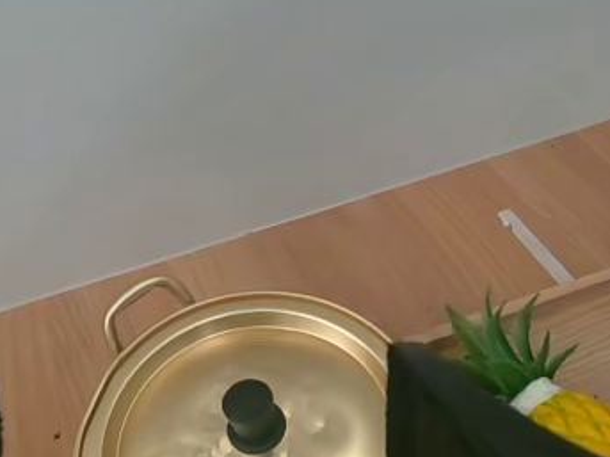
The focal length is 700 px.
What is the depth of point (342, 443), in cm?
29.8
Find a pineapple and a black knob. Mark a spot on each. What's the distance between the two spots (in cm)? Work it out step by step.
Pineapple: pixel (507, 367), depth ≈ 33.8 cm
Black knob: pixel (255, 418), depth ≈ 28.9 cm
Difference in the image plane ≈ 12.3 cm
Depth difference = 33.8 - 28.9 = 4.9 cm
Straight-line distance = sqrt(difference in the image plane^2 + depth difference^2) = sqrt(12.3^2 + 4.9^2) = 13.2 cm
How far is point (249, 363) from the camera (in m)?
0.326
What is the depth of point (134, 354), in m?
0.334
